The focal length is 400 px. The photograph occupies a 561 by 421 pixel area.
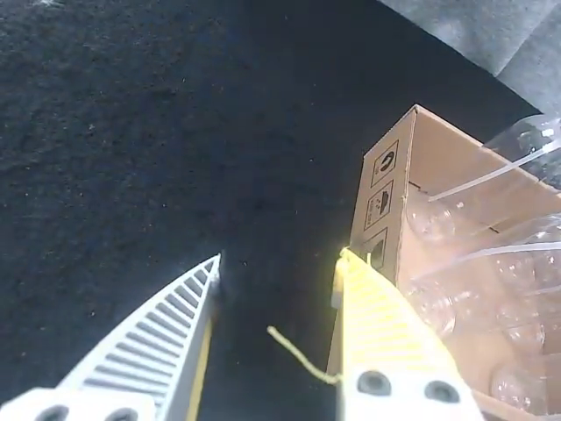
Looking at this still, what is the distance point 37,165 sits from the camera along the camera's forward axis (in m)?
0.181

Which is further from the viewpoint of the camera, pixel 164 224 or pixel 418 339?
pixel 164 224

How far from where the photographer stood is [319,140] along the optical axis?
26.1 cm

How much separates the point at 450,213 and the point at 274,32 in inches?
7.16

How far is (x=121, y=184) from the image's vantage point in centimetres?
19.2

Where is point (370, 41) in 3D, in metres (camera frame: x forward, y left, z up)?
(0.342, -0.084, 0.139)

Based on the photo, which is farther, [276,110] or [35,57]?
[276,110]

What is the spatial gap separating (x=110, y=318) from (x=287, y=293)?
0.082m

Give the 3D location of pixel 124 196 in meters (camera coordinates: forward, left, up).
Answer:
(0.190, 0.070, 0.004)

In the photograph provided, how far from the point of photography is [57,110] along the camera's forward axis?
19.8 centimetres

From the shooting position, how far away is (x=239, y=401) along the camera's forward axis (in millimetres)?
169

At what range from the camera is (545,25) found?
351 mm

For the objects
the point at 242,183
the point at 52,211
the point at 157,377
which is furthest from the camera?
the point at 242,183

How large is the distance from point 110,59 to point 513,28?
13.59 inches

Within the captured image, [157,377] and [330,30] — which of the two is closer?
[157,377]

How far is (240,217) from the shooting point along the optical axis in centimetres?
21.0

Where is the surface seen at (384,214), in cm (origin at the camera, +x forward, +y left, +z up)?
(20.5, -5.8, -0.5)

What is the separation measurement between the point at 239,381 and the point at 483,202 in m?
0.194

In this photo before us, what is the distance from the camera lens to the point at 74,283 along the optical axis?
0.164 meters

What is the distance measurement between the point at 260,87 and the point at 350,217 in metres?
0.103

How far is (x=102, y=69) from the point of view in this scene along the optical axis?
0.220m

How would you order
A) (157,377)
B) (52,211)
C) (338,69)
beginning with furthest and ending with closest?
(338,69)
(52,211)
(157,377)

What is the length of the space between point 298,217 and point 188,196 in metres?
0.062
